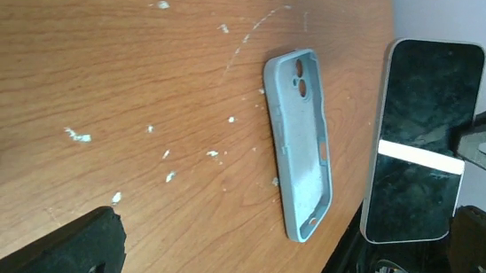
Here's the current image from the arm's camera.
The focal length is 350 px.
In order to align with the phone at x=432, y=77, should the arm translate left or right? right
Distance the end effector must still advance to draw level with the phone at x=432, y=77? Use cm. 14.2 centimeters
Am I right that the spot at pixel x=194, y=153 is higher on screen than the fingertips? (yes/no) yes
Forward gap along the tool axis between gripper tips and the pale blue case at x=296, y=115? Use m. 0.185 meters
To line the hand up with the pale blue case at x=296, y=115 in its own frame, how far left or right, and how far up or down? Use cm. 0.9 centimeters right, then 6.0 centimeters down
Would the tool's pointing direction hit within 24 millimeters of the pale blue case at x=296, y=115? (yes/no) no
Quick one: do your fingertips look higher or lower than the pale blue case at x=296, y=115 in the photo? lower
